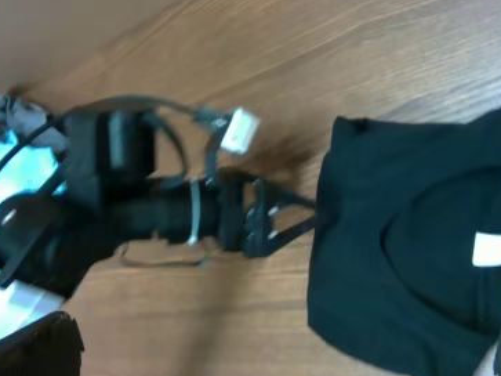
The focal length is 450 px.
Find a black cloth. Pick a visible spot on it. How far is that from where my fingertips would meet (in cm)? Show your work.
Where the fingertips would meet: pixel (287, 336), depth ≈ 9.5 cm
Black cloth: pixel (425, 183), depth ≈ 45.4 cm
Forward = object depth − fingertip depth = 45.4 − 9.5 = 35.9 cm
Right of the fingertips ≈ 13.9 cm
Down from the fingertips ≈ -2.3 cm
Straight-line distance = √(forward² + right² + down²) = √(35.9² + 13.9² + (-2.3)²) = 38.6 cm
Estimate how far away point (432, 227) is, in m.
0.448
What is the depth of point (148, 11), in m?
0.677
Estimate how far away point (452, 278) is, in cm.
43.4
